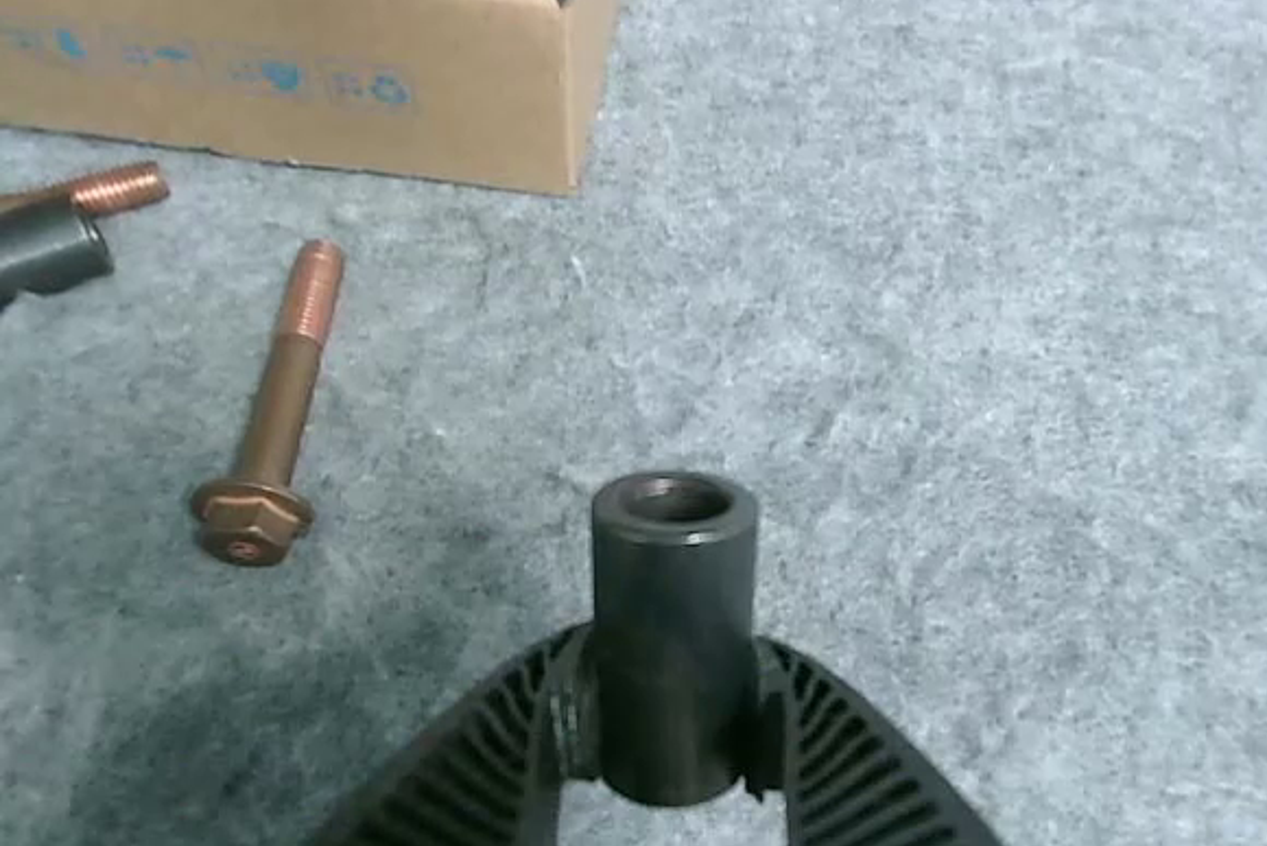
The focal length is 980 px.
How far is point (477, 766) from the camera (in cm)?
9.8
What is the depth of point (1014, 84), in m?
0.262
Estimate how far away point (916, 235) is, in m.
0.233
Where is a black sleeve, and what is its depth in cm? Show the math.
Pixel: (673, 604)
Edges: (675, 471), (675, 805)
Apparent size = 805 - 471 = 334 px
True size ≈ 4.1 cm
Depth = focal length × true size / apparent size = 980 × 4.1 / 334 = 12.0 cm
